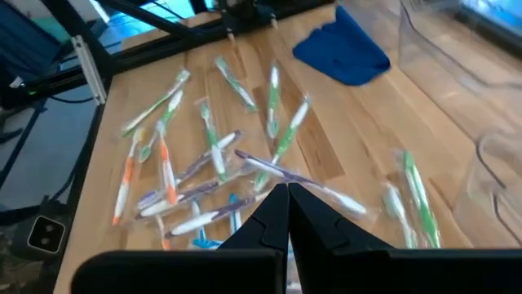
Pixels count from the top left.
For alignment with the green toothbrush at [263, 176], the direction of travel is left.
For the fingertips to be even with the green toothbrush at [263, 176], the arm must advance 215 mm.
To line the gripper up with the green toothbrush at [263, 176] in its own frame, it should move 15 mm to the left and 102 mm down.
